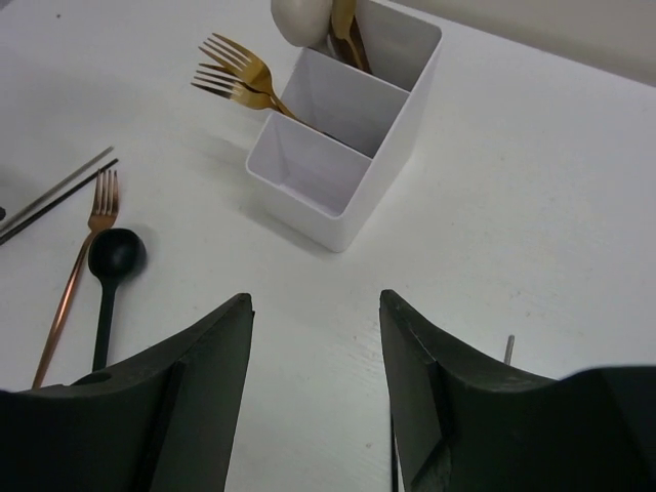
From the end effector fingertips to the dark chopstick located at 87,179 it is 36.6 cm.
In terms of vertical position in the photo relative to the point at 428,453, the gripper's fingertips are further up.
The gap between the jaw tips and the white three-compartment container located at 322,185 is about 23.1 cm.
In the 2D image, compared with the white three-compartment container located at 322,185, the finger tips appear lower.
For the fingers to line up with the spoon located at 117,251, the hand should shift 18.0 cm to the left.
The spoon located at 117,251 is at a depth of 35.2 cm.
